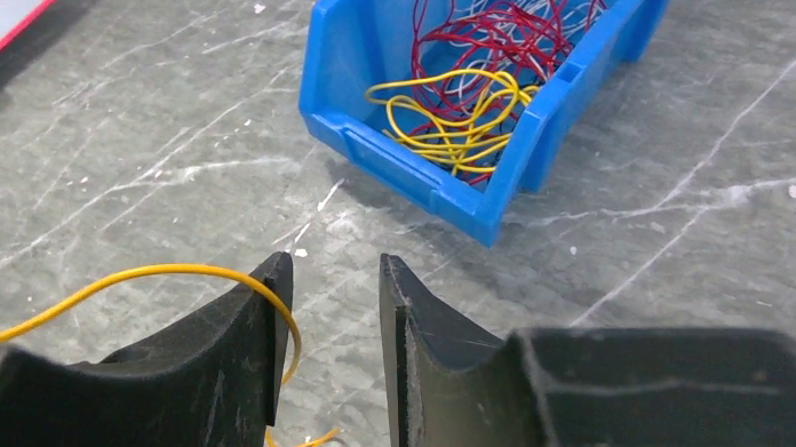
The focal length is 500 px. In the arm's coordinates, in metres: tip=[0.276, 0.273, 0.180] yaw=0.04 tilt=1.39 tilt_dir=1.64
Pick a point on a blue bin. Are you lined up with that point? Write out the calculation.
Blue bin: pixel (360, 30)
Where the gripper would land if lowered straight down: (393, 376)
Gap right in the image ≈ -0.005 m
Gap up in the image ≈ 0.201 m
Image right, in the arm's axes = (cos(yaw), sin(yaw)) = (cos(0.04), sin(0.04)) = (0.999, 0.040)
Image up, in the arm's axes = (-sin(yaw), cos(yaw)) = (-0.040, 0.999)
Move = gap right * image right + gap up * image up = -0.005 * (0.999, 0.040) + 0.201 * (-0.040, 0.999) = (-0.013, 0.201) m
Goal = tip + move = (0.276, 0.273) + (-0.013, 0.201) = (0.263, 0.474) m
Distance to move = sqrt((-0.013)^2 + 0.201^2) = 0.201 m
Lined up (within 0.02 m)? 0.201 >= 0.02, so no
